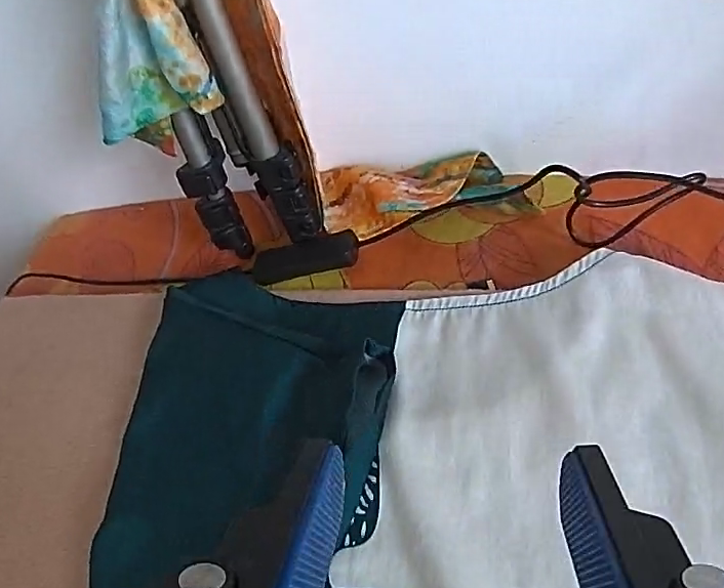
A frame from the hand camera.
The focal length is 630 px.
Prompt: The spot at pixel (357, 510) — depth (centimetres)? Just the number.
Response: 26.4

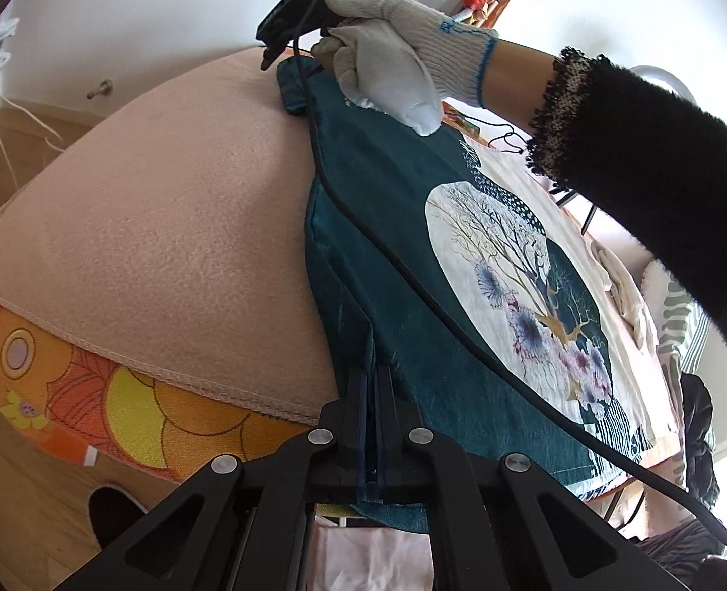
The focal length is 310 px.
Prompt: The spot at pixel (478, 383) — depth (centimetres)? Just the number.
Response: 15.8

